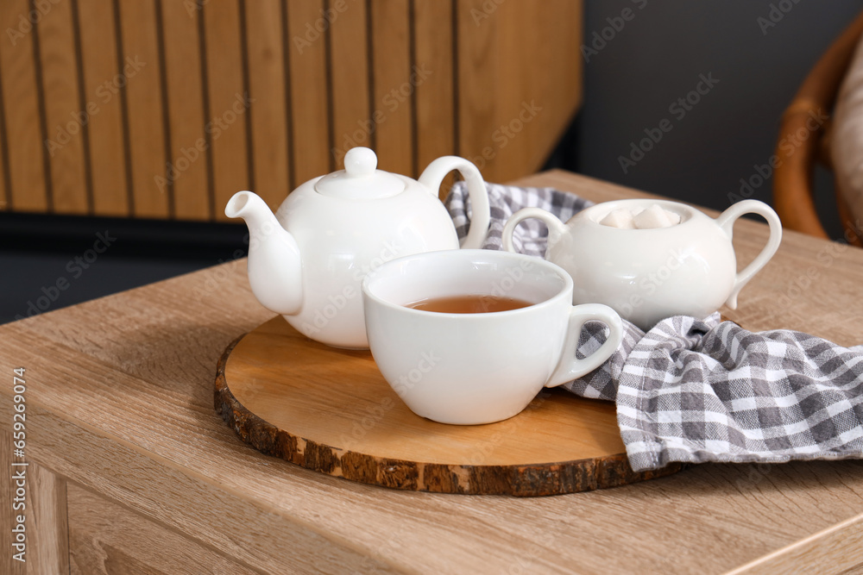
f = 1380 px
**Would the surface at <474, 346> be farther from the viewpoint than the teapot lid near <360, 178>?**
no

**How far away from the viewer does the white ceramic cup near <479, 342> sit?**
The estimated depth of the white ceramic cup near <479, 342> from the camera is 68.5 cm.

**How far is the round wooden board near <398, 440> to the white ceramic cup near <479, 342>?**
The estimated distance from the white ceramic cup near <479, 342> to the round wooden board near <398, 440> is 7.0 cm.

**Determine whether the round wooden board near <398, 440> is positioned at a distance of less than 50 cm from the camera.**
no

